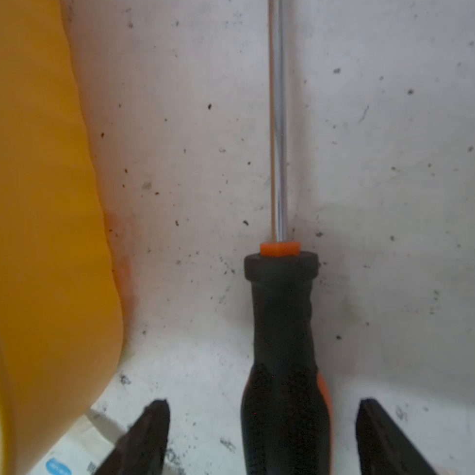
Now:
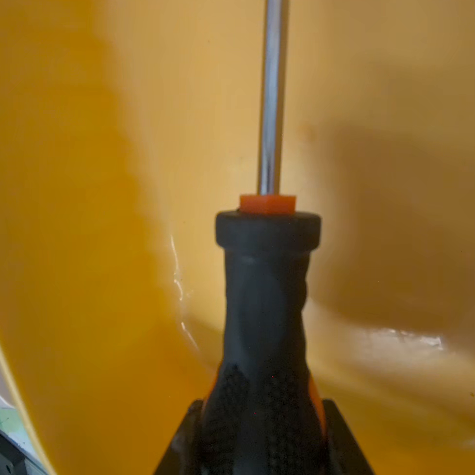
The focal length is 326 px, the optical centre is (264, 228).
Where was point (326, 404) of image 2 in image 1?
on the gripper
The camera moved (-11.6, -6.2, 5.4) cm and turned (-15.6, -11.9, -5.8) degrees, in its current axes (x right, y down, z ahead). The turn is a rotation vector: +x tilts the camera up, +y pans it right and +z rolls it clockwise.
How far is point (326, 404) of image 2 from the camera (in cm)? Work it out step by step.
Same point in image 1: it moves with the camera, so can't triangulate
Depth by eye: about 8.8 cm
